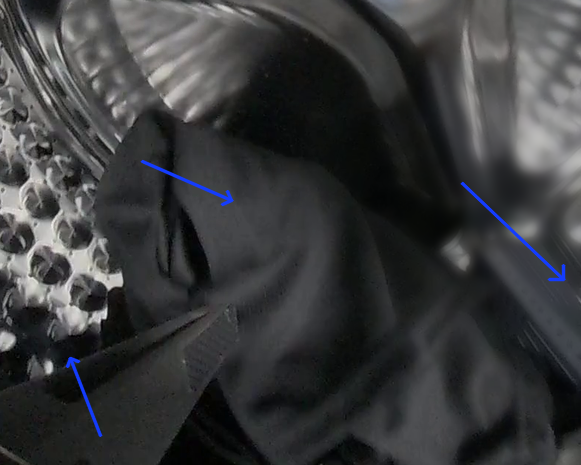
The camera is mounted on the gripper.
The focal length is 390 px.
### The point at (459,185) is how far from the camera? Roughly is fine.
~26 centimetres.

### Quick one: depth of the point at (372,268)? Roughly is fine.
~16 centimetres.

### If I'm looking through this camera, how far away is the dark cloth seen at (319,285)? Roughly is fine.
~15 centimetres.

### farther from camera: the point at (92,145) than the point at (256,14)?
Yep.

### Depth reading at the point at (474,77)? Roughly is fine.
~20 centimetres.

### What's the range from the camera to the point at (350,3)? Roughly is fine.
~17 centimetres.

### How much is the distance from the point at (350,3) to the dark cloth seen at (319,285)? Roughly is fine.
~14 centimetres.

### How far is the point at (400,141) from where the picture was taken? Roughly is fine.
~24 centimetres.

